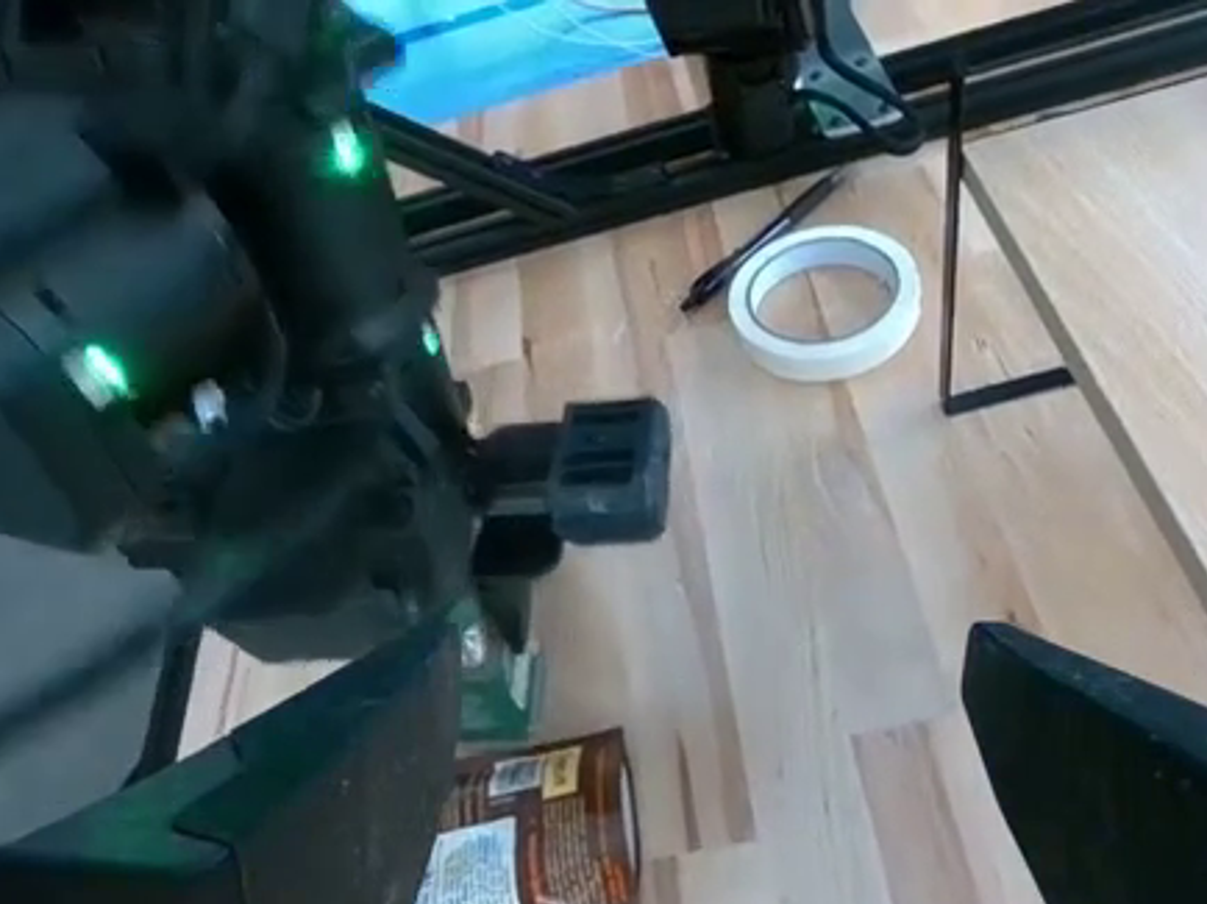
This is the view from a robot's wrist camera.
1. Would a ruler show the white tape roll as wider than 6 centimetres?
yes
